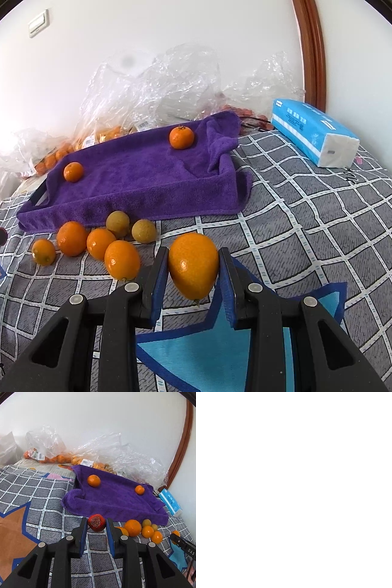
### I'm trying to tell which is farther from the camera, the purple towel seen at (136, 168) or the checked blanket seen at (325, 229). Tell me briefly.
Farther: the purple towel

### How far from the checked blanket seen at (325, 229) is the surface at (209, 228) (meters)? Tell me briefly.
Looks like 0.115 metres.

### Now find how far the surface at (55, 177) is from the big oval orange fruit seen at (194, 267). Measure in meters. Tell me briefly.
Around 0.352 metres, point to point.

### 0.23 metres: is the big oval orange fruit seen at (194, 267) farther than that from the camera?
no

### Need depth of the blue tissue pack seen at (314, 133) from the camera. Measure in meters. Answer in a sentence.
That's 0.208 metres.

